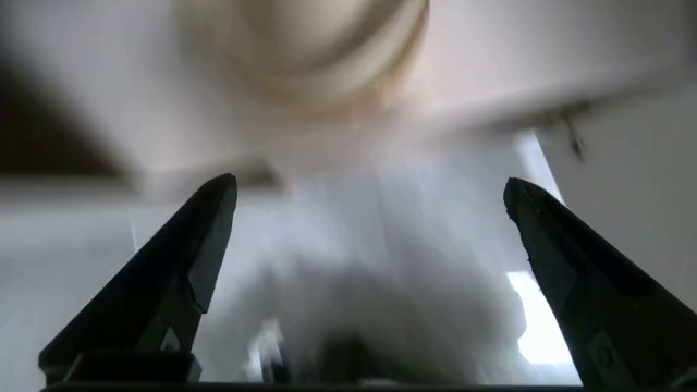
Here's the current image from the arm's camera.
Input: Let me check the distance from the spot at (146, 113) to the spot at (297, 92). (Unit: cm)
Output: ~12.4 centimetres
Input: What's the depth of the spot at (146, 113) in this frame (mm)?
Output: 276 millimetres or so.
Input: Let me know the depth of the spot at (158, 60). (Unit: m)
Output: The camera is 0.270 metres from the spot at (158, 60).
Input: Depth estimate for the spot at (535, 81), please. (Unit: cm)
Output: Maybe 21.9 centimetres.
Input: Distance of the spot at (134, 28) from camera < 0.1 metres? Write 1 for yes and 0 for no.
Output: 0
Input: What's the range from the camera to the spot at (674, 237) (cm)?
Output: The spot at (674, 237) sits about 24.8 centimetres away.
